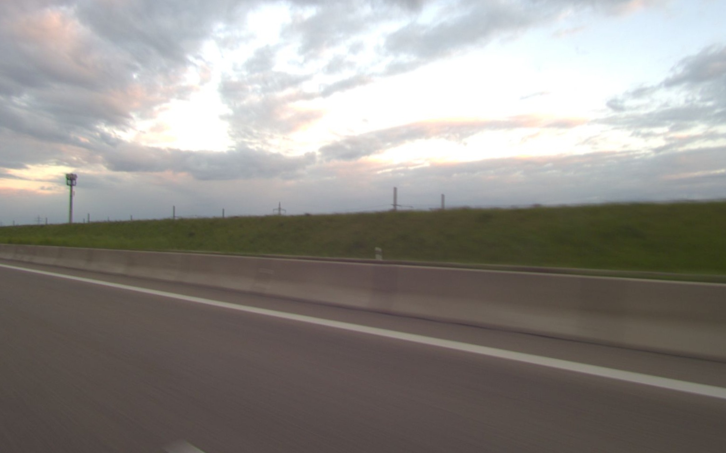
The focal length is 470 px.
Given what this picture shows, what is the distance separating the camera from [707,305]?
526cm

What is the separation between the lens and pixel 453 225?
1377 inches

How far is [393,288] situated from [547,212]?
26.4 metres

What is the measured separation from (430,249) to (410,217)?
6262 mm

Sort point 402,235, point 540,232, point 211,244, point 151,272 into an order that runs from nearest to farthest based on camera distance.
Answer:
point 151,272
point 540,232
point 402,235
point 211,244

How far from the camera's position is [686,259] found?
23.0 meters

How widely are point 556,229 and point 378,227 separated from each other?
14.8 metres

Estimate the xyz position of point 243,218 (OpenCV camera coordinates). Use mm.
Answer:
(-14215, -876, 55525)

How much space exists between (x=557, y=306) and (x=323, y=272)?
4488 millimetres

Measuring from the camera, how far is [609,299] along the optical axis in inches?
232

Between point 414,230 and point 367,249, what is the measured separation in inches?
154

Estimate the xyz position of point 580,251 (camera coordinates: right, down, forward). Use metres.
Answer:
(12.27, 1.37, 26.62)

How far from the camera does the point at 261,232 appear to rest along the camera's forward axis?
161 ft

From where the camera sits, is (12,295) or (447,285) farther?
(12,295)

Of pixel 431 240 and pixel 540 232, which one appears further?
pixel 431 240

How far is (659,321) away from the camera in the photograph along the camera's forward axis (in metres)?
5.55

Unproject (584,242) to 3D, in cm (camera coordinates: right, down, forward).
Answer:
(1279, 87, 2715)

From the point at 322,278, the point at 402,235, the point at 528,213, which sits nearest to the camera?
the point at 322,278

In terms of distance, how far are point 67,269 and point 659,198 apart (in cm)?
3183

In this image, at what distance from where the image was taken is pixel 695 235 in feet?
79.6

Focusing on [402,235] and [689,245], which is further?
[402,235]

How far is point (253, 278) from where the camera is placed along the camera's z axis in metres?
10.7

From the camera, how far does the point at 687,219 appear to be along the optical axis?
25.7m
